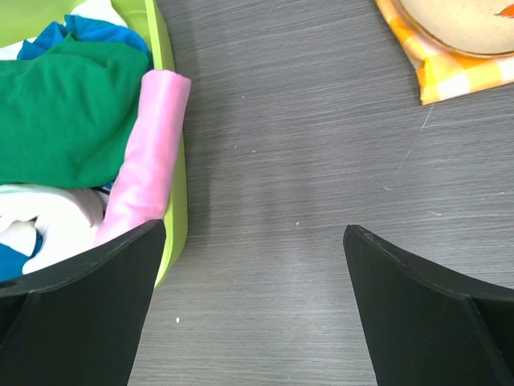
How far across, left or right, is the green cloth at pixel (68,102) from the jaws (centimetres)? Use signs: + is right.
-15.4
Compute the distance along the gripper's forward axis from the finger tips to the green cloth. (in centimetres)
13.9
